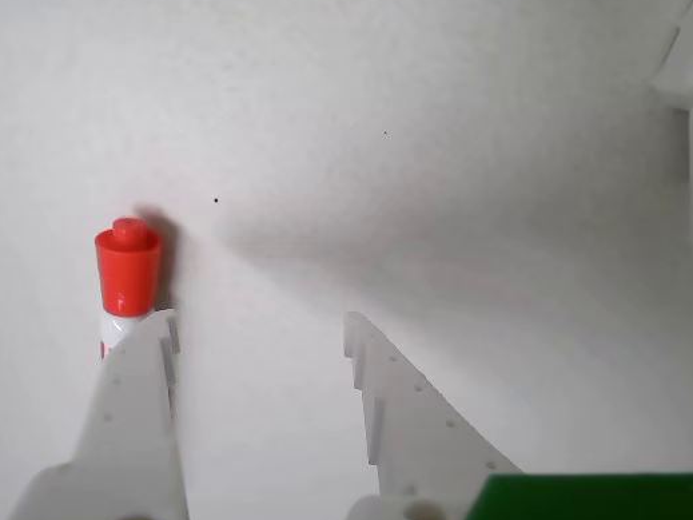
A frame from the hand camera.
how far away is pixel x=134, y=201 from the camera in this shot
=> 14.1 cm.
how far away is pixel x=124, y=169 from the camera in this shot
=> 13.6 cm.
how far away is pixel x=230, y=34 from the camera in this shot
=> 12.3 cm.
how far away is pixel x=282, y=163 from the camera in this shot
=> 13.9 cm.
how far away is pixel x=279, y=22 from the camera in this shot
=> 12.3 cm.
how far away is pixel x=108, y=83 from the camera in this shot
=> 12.6 cm.
